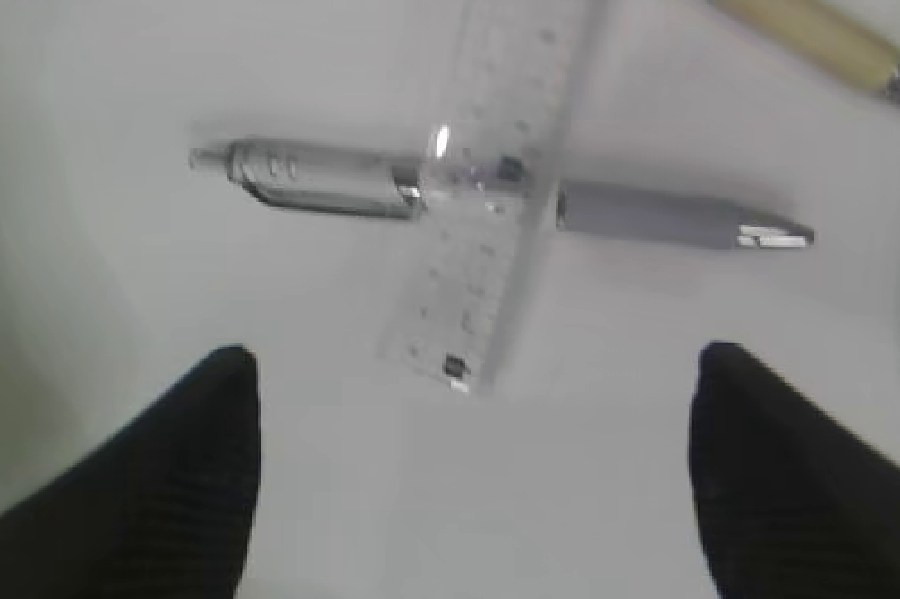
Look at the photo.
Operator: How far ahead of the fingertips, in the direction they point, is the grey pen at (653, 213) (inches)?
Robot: 3.2 inches
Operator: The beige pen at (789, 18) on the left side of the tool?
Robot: Nope
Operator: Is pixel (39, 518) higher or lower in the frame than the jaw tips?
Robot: Lower
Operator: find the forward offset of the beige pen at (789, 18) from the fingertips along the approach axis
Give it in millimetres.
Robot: 81 millimetres
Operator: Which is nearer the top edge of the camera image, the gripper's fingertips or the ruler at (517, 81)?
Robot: The ruler at (517, 81)
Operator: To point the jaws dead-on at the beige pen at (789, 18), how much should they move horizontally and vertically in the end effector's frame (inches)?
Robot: Right 2.6 inches; up 1.5 inches
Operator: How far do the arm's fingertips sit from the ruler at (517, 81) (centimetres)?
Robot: 10.2 centimetres
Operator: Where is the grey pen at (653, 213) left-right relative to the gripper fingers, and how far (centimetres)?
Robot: Right 4.1 centimetres
